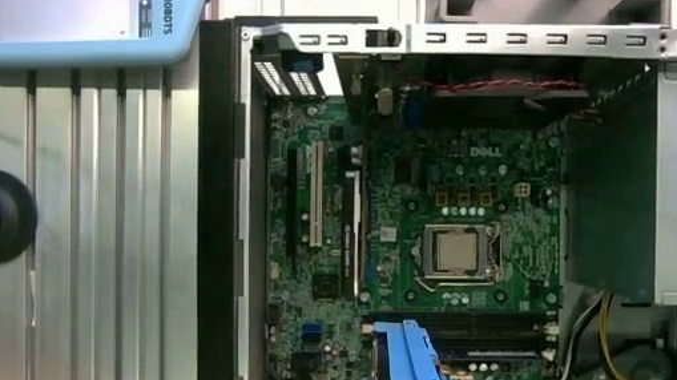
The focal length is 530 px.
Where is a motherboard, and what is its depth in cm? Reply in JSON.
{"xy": [424, 225], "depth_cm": 43.6}
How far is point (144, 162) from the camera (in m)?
0.458
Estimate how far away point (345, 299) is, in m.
0.440
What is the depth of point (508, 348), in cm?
43.6
